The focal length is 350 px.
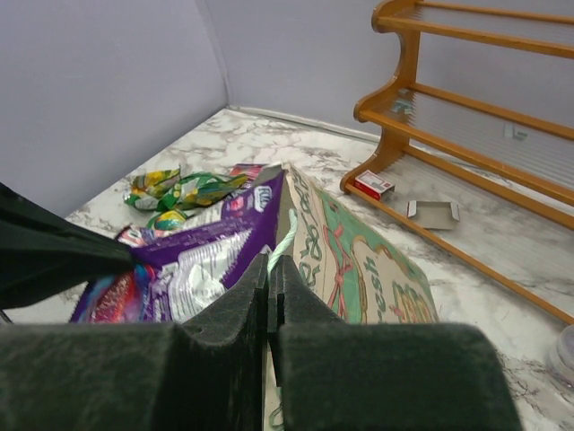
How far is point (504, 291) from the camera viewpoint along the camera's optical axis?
0.49 m

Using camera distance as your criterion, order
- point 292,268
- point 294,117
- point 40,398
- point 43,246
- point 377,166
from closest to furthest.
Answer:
point 40,398
point 292,268
point 43,246
point 377,166
point 294,117

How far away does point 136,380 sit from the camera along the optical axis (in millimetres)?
31

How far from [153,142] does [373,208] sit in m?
0.60

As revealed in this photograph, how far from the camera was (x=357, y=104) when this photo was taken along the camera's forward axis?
0.58 metres

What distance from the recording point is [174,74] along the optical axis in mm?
898

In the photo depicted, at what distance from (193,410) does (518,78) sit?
714 mm

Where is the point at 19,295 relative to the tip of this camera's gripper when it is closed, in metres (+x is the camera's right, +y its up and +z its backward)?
(-0.166, -0.032, -0.075)

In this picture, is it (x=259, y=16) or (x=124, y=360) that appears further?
(x=259, y=16)

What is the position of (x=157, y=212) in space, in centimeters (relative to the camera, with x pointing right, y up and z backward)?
(-24.1, 0.9, -64.7)

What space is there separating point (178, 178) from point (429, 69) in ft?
1.76

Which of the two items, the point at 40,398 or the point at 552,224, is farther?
the point at 552,224

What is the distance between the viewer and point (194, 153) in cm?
87.7

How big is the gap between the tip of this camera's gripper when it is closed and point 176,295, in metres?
0.09

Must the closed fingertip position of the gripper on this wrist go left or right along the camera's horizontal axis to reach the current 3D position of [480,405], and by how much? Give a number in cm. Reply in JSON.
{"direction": "right", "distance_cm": 2.3}

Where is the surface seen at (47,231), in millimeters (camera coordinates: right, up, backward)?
(-147, -9, -214)

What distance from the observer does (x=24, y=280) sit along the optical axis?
0.22 meters

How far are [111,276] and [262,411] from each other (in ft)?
0.64

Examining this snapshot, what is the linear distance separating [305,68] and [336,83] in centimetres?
8.9

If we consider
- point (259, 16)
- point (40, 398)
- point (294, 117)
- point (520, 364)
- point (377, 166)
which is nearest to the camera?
point (40, 398)

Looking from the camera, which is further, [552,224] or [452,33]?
[552,224]

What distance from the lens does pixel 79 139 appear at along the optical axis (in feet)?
2.52

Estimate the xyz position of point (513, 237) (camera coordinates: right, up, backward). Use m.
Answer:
(0.356, -0.032, -0.553)

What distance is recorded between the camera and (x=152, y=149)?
3.007ft

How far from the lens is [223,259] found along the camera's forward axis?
0.729 ft

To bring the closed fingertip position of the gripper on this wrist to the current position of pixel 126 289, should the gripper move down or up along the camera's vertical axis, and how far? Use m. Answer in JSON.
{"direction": "down", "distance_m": 0.030}

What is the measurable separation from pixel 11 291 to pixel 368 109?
1.745ft
